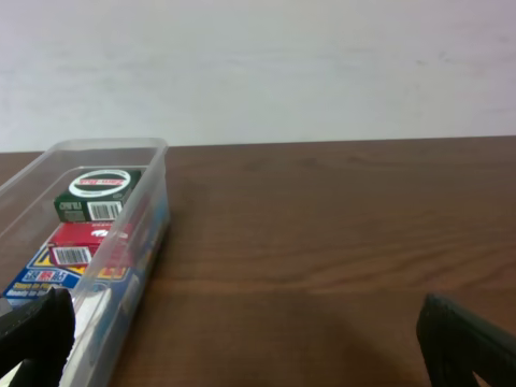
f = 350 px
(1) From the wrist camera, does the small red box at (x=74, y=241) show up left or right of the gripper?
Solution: left
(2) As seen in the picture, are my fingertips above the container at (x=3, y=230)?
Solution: no
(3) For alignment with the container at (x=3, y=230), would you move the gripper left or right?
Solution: left
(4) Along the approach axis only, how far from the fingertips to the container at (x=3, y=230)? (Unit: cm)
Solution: approx. 18.6 centimeters
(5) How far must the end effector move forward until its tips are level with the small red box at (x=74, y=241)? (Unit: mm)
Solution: approx. 183 millimeters
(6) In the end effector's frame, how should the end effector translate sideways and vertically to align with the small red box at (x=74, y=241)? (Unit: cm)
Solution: left by 14.9 centimeters and down by 9.3 centimeters
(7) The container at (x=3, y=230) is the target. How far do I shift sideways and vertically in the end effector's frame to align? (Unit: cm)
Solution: left by 21.1 centimeters and down by 8.4 centimeters
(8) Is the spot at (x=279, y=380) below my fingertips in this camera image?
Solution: yes
